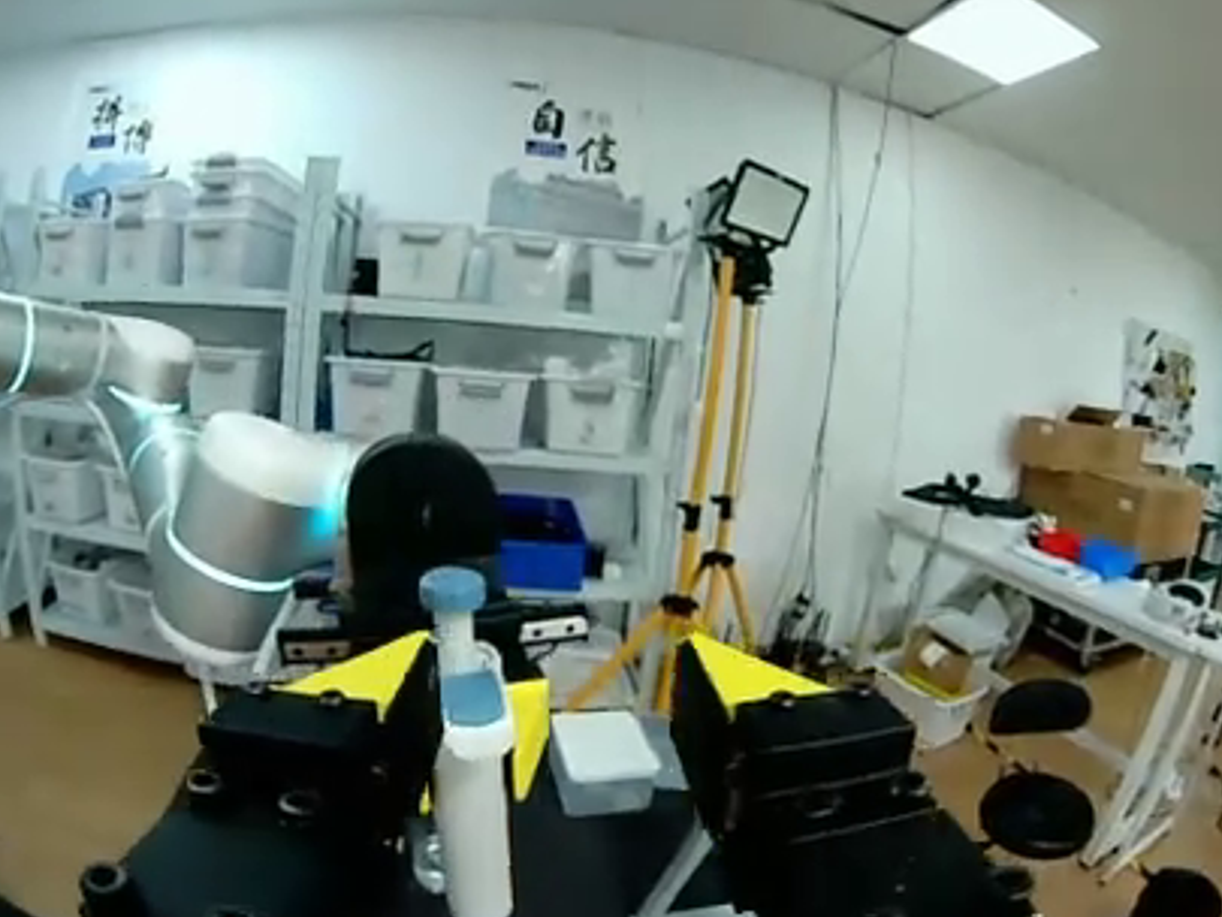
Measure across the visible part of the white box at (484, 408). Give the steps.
True size ≈ 24.2 cm
Opposite edges: (439, 406), (523, 411)
Size in pixels = √((523 − 439)² + (411 − 406)²) = 84 px
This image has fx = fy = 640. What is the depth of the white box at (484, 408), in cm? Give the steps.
Distance from the camera = focal length × true size ÷ size in pixels = 640 × 24.2 ÷ 84 = 184.4 cm
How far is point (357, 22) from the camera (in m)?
2.206
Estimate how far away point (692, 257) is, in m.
1.921
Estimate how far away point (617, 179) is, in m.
2.392
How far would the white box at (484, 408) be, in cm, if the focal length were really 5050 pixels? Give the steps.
Distance from the camera = focal length × true size ÷ size in pixels = 5050 × 24.2 ÷ 84 = 1454.9 cm
